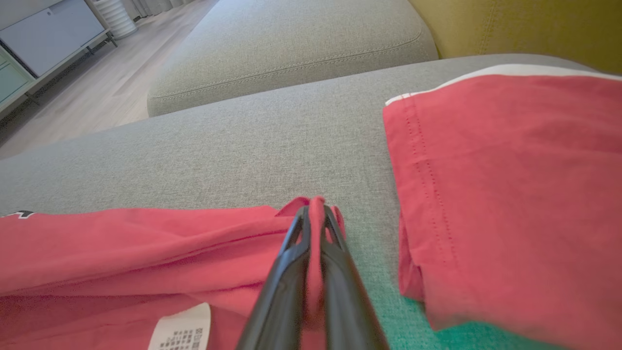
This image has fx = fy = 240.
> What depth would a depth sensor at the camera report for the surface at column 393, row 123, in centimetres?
13.7 centimetres.
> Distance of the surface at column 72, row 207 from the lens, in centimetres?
19.4 centimetres.
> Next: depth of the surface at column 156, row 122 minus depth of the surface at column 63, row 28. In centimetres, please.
-150.1 centimetres.
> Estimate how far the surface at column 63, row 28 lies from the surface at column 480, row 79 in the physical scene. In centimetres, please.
295.2 centimetres.
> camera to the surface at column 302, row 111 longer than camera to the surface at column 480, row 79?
Yes.
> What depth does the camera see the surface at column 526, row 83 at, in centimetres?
12.6 centimetres.
